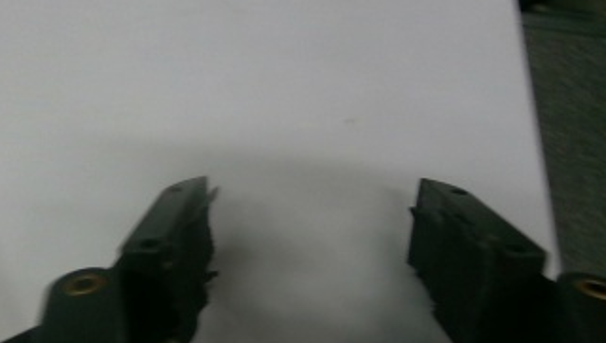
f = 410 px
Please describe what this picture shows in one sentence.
The picture shows two dark gripper fingers over a largely bare, pale flat surface, with a strip of darker textured floor visible at the right.
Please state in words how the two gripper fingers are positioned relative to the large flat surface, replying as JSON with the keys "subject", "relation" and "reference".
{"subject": "two gripper fingers", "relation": "above", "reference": "large flat surface"}
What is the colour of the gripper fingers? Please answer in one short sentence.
The gripper fingers are black.
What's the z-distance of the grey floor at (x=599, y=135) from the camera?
It's 90.8 cm away.
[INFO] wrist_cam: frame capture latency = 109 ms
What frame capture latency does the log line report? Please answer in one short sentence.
The reported frame capture latency is 109 ms.
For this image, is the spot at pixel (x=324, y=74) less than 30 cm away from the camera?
Yes
